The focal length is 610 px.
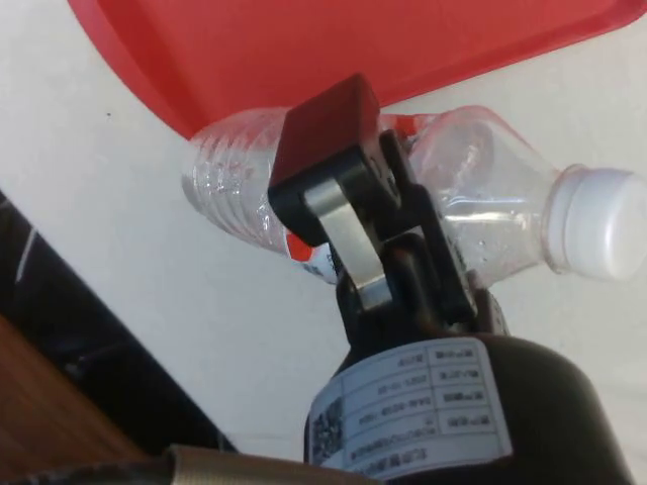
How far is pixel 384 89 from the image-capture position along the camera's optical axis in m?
0.468

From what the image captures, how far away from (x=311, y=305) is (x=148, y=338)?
20.7cm

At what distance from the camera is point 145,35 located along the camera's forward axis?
0.450 meters

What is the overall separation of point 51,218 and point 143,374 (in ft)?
0.930

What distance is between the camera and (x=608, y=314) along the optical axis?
1.936 ft

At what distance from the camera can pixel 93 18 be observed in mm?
423

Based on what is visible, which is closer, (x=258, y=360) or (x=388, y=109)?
(x=388, y=109)

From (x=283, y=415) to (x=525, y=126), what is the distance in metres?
0.472

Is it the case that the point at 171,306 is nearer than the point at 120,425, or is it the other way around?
the point at 171,306

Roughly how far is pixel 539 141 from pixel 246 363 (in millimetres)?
409

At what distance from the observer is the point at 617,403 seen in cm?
67.1

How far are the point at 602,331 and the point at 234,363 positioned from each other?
39.7 cm

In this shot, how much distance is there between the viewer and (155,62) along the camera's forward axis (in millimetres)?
460

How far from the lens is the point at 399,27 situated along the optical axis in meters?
0.437

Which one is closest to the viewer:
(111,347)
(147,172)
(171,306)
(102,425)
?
(147,172)

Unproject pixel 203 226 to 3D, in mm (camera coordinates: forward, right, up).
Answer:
(586, -116, 26)

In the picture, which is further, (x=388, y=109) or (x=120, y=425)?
(x=120, y=425)

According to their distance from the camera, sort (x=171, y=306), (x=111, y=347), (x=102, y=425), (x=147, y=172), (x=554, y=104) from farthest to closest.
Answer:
(x=102, y=425), (x=111, y=347), (x=171, y=306), (x=147, y=172), (x=554, y=104)

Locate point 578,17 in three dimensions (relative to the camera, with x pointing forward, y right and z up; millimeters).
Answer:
(414, 169, 158)

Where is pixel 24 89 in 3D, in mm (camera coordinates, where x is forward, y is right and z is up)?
(516, -250, 137)

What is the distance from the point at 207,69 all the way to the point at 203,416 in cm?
49.5

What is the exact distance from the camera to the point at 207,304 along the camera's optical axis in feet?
2.160

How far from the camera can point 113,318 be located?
713mm
